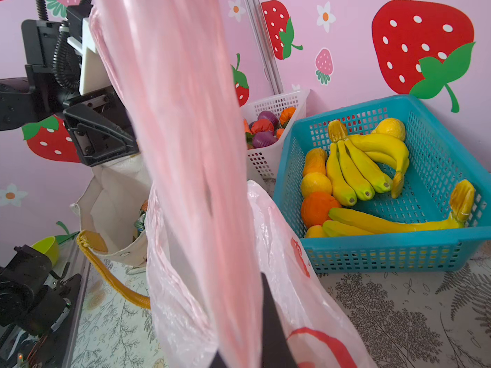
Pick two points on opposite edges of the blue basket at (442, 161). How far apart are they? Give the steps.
True span ~ 33.8 cm
Opposite edges: (341, 108), (436, 270)
Apparent span = sqrt((436 - 341)**2 + (270 - 108)**2) = 188 px
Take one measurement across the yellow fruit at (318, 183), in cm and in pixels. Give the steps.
True span ~ 5.5 cm
Opposite edges: (300, 186), (330, 182)
Apparent span = sqrt((330 - 300)**2 + (186 - 182)**2) = 30 px
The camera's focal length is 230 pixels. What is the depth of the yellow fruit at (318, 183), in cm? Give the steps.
Distance from the camera = focal length * true span / apparent span = 230 * 5.5 / 30 = 42.2 cm
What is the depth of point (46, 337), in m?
0.427
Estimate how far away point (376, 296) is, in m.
0.305
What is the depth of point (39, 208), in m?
0.663
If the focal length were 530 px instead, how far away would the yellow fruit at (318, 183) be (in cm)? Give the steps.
Distance from the camera = focal length * true span / apparent span = 530 * 5.5 / 30 = 97.2 cm
